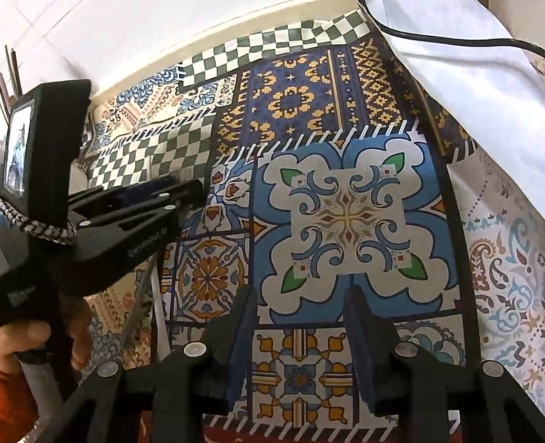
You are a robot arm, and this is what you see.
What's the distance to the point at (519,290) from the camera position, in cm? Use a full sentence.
From the lens, the point at (519,290) is about 12.3 centimeters away.
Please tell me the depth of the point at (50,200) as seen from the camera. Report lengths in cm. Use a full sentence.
The point at (50,200) lies at roughly 10.5 centimeters from the camera.
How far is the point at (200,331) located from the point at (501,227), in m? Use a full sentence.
The estimated distance from the point at (501,227) to the point at (200,331) is 0.213 meters.
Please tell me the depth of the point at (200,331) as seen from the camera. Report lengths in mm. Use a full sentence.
From the viewpoint of this photo, the point at (200,331) is 195 millimeters away.
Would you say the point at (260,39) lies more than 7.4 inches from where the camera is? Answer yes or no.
yes
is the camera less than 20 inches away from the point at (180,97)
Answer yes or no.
yes
